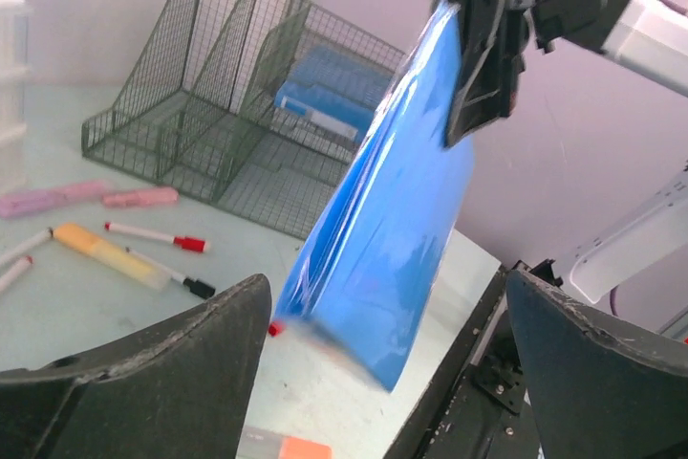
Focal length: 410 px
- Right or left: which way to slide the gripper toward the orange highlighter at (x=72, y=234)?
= left
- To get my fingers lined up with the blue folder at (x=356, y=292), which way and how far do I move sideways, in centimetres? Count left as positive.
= 1.6
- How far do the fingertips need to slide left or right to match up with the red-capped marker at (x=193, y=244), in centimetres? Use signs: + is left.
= 23.3
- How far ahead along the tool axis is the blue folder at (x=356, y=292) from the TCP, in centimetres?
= 2.8
